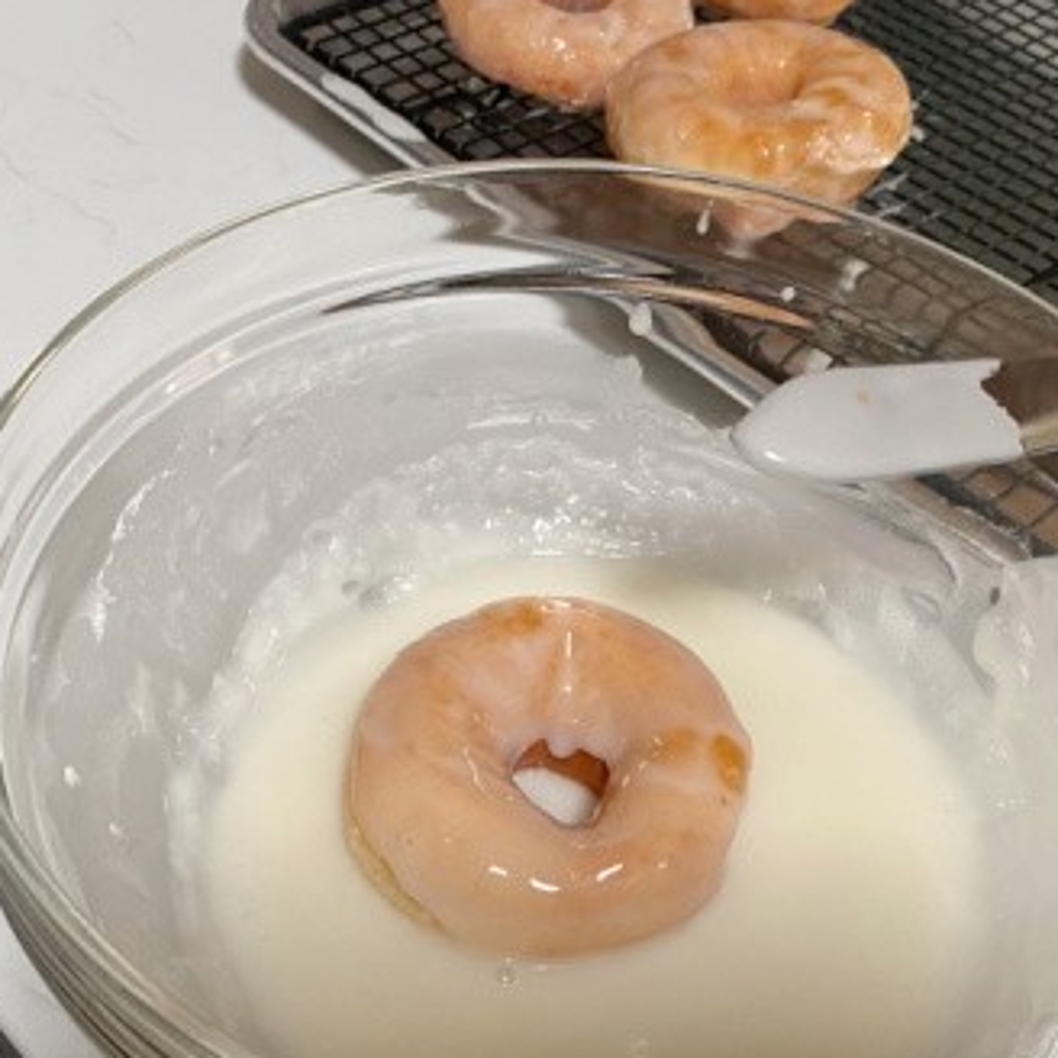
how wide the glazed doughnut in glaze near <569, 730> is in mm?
86
